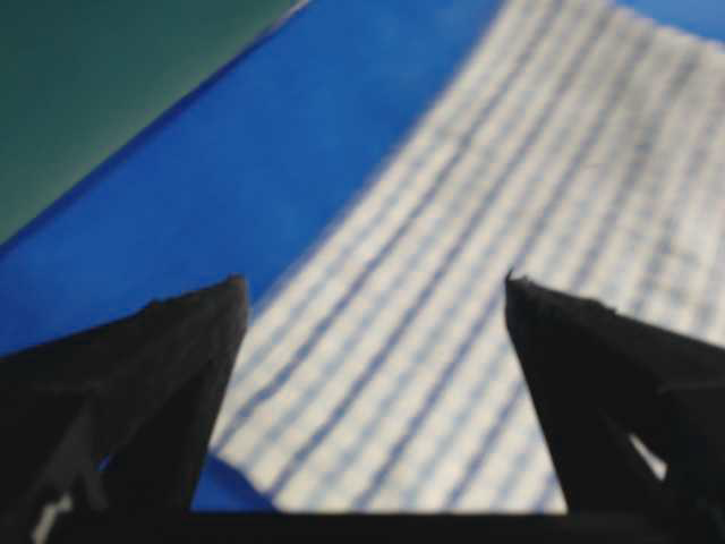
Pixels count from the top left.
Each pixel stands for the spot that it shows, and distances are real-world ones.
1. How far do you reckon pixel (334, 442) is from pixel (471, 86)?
roughly 8.6 inches
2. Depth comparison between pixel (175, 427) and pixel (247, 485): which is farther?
pixel (247, 485)
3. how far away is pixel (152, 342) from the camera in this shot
roughly 3.9 inches
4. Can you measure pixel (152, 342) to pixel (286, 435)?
roughly 7.5 inches
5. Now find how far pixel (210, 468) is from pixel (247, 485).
roughly 0.6 inches
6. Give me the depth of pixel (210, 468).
roughly 10.8 inches
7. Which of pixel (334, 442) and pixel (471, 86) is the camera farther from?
pixel (471, 86)
